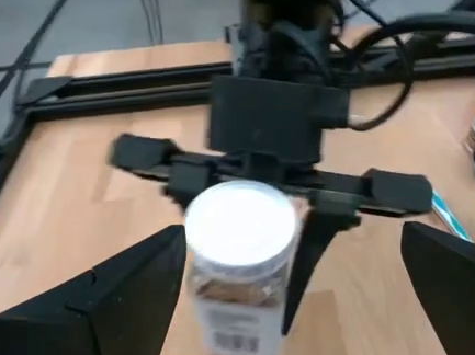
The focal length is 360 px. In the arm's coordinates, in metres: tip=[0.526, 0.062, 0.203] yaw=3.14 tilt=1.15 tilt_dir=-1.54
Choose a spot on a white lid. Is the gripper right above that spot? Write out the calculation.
White lid: at (238, 226)
Spot straight below the gripper: below the picture
Error right in the picture: about -0.019 m
Error up in the picture: about 0.017 m
Picture right, in the arm's axes = (cos(yaw), sin(yaw)) = (cos(3.14), sin(3.14)) = (-1.000, 0.002)
Picture up, in the arm's axes = (-sin(yaw), cos(yaw)) = (-0.002, -1.000)
Move = error right * picture right + error up * picture up = -0.019 * (-1.000, 0.002) + 0.017 * (-0.002, -1.000) = (0.019, -0.017) m
New position = tip + move = (0.526, 0.062) + (0.019, -0.017) = (0.545, 0.045) m
Length of the move = sqrt(0.019^2 + (-0.017)^2) = 0.025 m
Lined up (within 0.02 m)? 0.025 >= 0.02, so no
